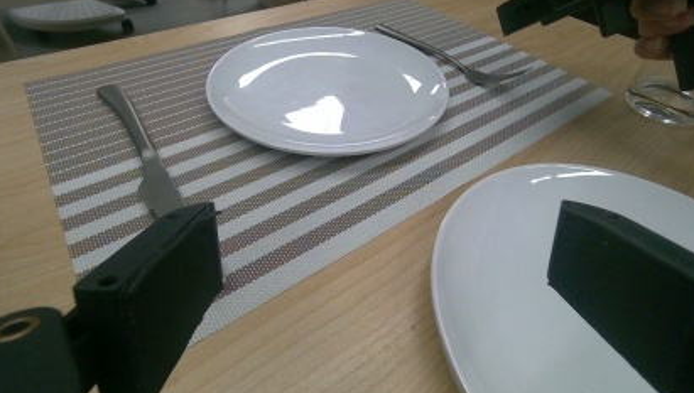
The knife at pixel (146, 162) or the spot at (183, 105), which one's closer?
the knife at pixel (146, 162)
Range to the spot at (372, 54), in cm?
It's 36.2 centimetres away.
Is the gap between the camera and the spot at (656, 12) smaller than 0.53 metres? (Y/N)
Y
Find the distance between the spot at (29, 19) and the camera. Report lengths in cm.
Somewhere near 145.8 centimetres.
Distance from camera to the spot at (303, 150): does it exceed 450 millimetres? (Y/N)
N
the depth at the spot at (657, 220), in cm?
That's 21.8 centimetres.
